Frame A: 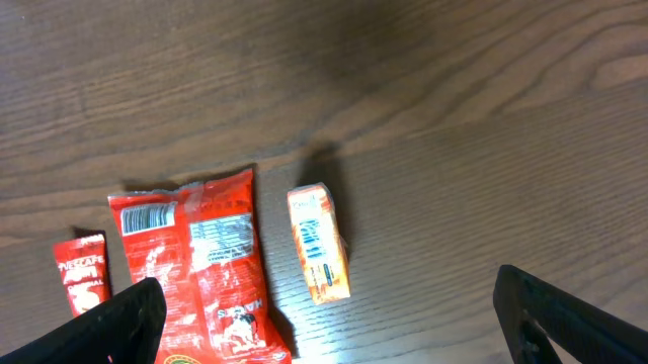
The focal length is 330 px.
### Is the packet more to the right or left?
left

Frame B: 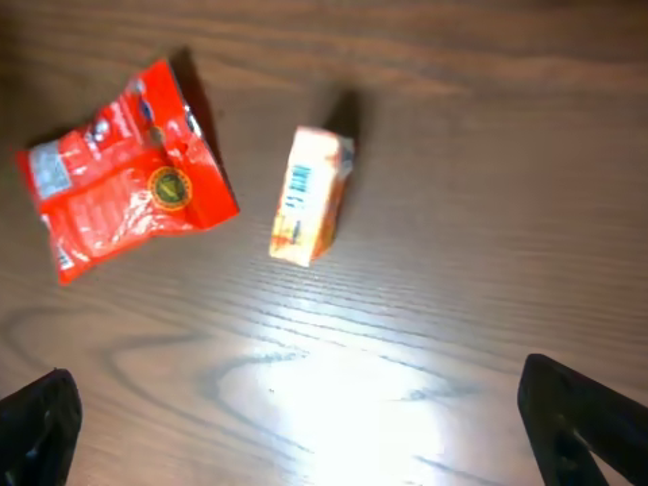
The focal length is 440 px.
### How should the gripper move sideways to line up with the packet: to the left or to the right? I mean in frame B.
left

